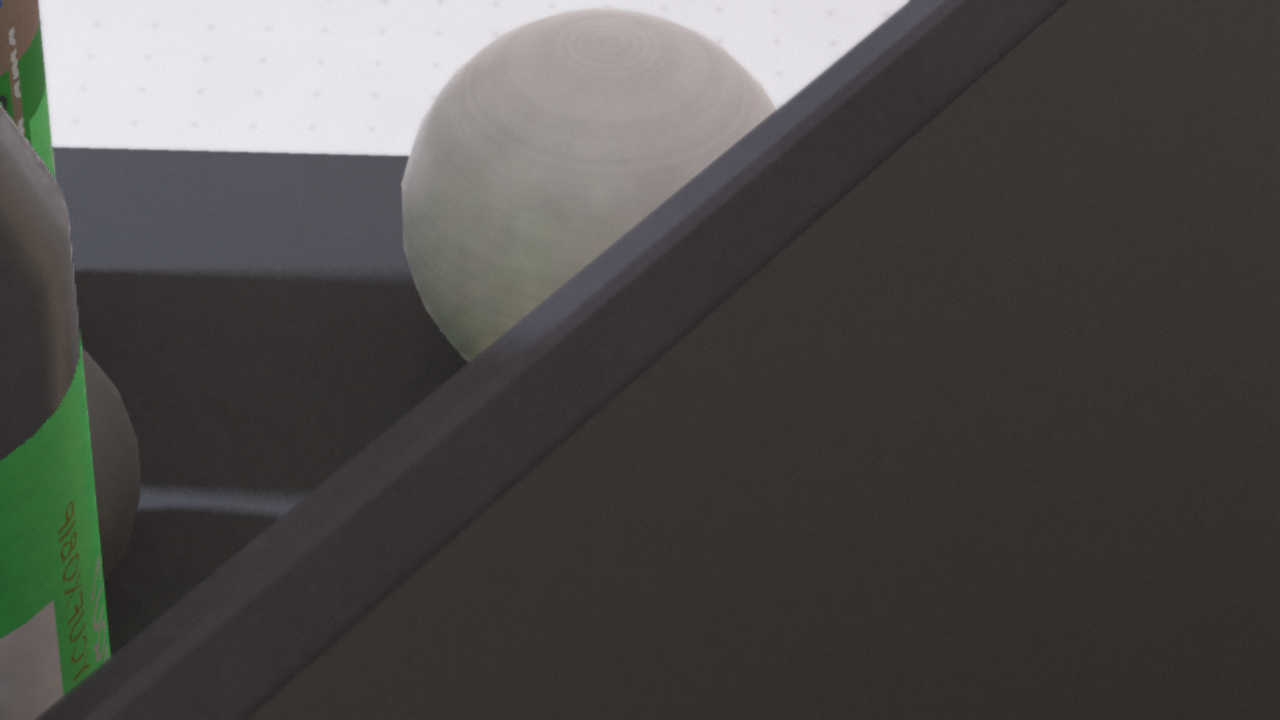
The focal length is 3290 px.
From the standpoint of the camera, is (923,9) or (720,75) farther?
(720,75)

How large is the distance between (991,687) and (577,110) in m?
0.221

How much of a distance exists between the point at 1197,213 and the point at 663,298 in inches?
3.70

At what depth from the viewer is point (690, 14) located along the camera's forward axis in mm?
1886

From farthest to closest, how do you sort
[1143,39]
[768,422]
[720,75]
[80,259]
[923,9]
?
[80,259], [720,75], [1143,39], [923,9], [768,422]

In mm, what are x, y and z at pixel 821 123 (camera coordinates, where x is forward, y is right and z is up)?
(336, 19, 24)

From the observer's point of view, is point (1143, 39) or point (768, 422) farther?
point (1143, 39)

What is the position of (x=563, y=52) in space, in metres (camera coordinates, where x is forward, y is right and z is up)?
(0.563, -0.013, 0.053)

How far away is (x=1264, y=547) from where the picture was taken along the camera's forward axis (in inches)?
15.50

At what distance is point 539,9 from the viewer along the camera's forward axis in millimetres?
1885

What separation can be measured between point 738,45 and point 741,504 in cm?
155.2

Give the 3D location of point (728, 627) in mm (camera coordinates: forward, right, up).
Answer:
(322, 9, -26)

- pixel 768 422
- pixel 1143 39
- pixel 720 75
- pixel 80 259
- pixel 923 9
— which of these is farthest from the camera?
pixel 80 259

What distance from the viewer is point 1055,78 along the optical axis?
366 millimetres

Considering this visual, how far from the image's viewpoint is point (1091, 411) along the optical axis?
36.8cm

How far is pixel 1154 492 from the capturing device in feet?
1.237

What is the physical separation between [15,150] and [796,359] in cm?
12.2

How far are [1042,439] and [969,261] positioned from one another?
0.075ft

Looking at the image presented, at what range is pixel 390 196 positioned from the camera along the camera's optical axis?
0.649 m

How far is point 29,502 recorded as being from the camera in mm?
417

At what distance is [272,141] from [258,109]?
3.2 centimetres

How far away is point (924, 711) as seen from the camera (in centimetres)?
34.4

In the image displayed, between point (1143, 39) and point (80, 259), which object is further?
point (80, 259)
